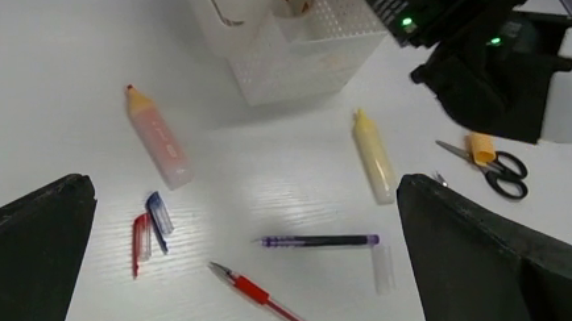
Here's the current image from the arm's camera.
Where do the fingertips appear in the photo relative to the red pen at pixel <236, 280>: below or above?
In the photo, the fingertips are above the red pen at pixel <236, 280>.
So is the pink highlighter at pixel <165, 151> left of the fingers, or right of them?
Left, no doubt.
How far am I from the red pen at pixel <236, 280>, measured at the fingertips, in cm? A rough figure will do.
Around 28 centimeters to the red pen at pixel <236, 280>.
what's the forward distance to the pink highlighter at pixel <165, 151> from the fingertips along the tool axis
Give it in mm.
I'd say 178 millimeters.
